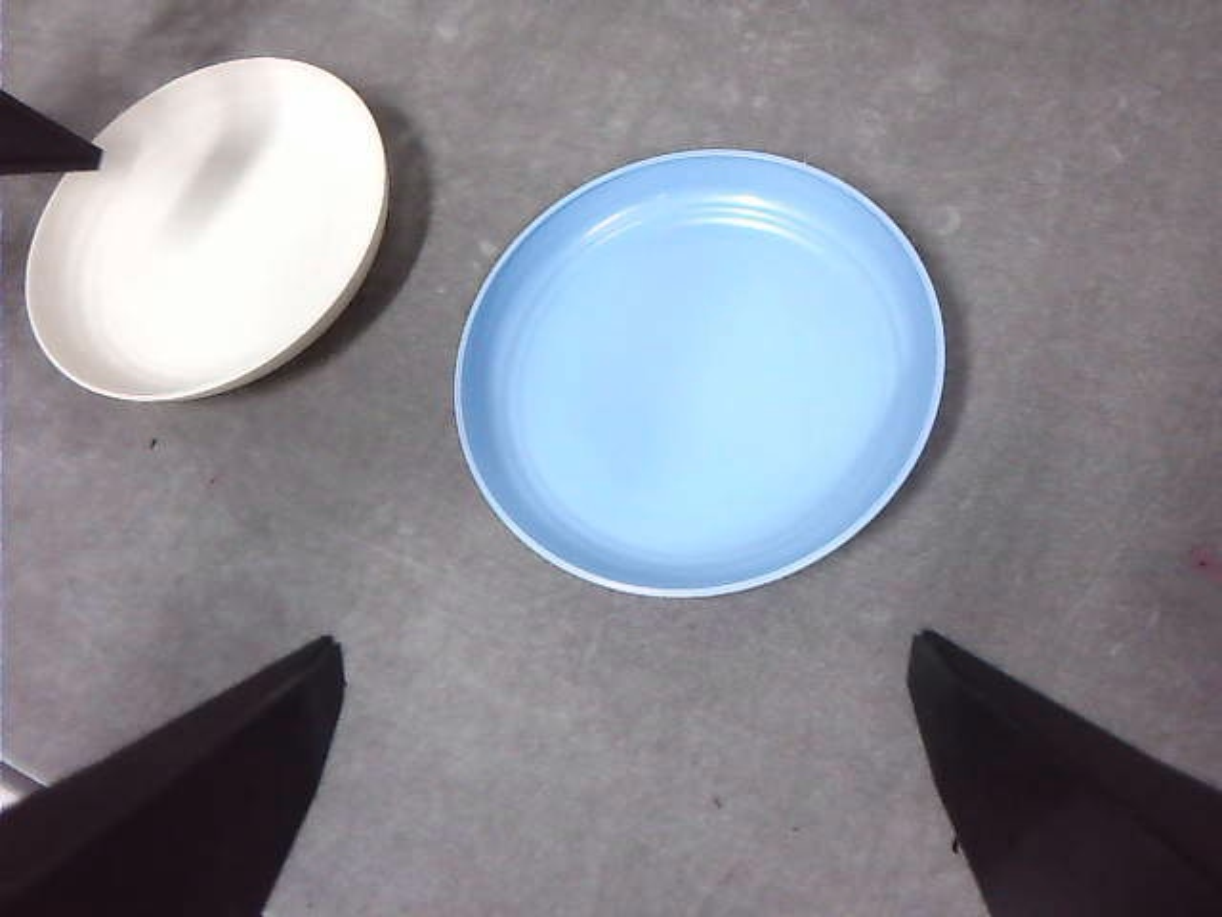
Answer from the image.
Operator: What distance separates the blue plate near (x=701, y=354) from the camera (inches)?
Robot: 14.8
